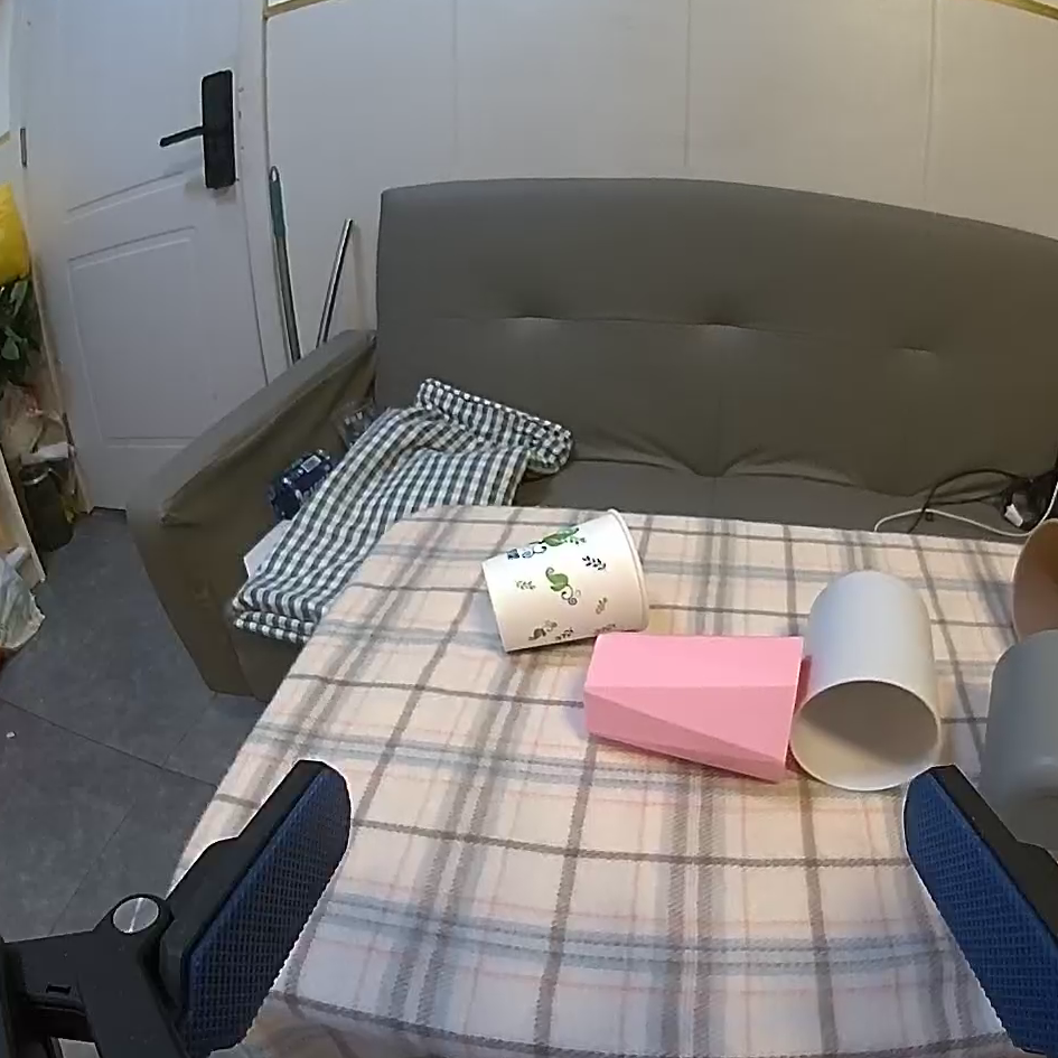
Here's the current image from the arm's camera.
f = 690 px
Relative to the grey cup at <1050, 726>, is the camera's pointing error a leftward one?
yes
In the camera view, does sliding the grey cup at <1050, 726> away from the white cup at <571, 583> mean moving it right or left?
right
